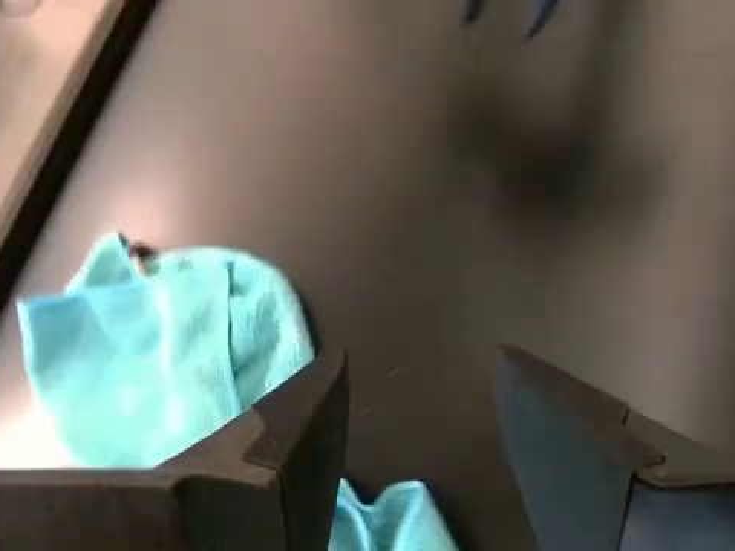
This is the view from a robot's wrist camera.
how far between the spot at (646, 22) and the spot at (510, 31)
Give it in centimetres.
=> They're about 7.7 centimetres apart.
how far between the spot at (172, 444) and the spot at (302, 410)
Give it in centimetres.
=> They're about 26.0 centimetres apart.
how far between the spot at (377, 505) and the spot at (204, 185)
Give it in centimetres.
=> They're about 24.3 centimetres apart.
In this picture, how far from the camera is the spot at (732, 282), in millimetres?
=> 228 millimetres or so.
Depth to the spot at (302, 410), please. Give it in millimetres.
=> Maybe 73 millimetres.
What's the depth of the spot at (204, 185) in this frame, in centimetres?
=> The depth is 35.6 centimetres.
